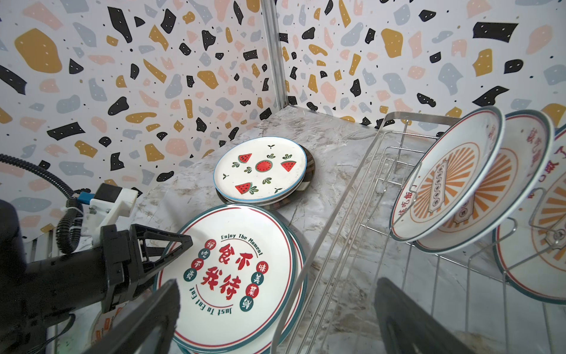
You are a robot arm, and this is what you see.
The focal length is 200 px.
camera distance: point (x=415, y=318) less than point (x=410, y=12)?
yes
Depth-wise, which is further back, point (x=168, y=18) or point (x=66, y=255)?
point (x=168, y=18)
Quick one: point (x=292, y=303) or point (x=41, y=219), which is farther out from the camera?
point (x=41, y=219)
depth from camera for point (x=173, y=159)
Round it. Write numbers in words.
fifty-nine centimetres
Length of the straight line joining point (x=292, y=303) and point (x=410, y=12)? Round it. Write numbers in words.
fifty-three centimetres
Say how far point (x=168, y=18) is from point (x=66, y=255). Round it. Write numbers in words.
fifty centimetres
